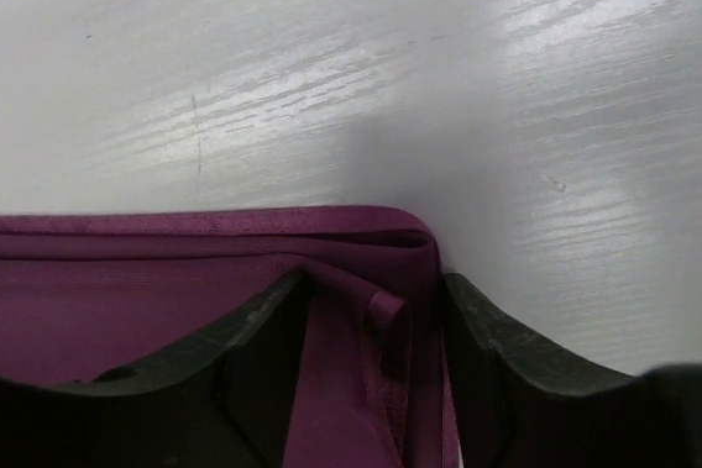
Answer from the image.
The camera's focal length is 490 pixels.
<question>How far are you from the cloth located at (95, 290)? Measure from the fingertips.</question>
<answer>about 0.094 meters</answer>
